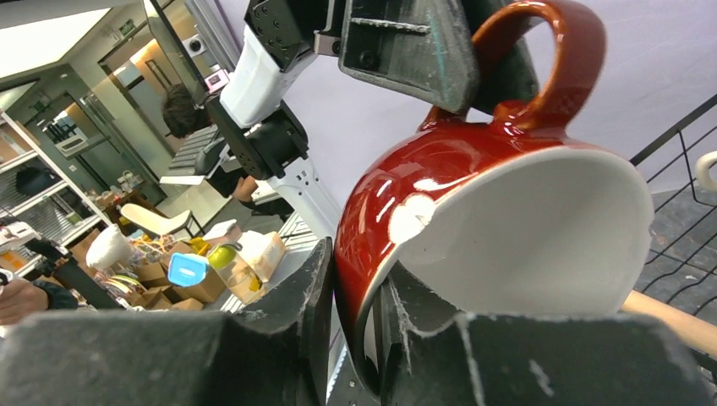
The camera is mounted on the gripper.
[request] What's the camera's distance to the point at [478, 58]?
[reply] 11.9 cm.
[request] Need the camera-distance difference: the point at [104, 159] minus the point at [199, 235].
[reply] 114.9 cm.
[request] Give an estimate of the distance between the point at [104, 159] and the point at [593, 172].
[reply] 599.8 cm.
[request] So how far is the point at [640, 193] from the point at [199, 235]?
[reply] 407.6 cm.
